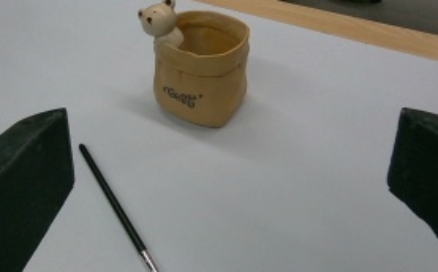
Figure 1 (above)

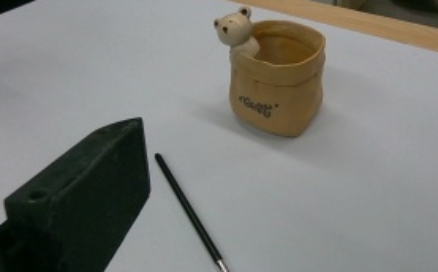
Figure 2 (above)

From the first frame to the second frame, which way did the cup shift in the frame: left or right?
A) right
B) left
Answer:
A)
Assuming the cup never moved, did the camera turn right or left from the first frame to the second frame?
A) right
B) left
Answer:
B)
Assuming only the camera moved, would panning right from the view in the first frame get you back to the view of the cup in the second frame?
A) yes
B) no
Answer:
B)
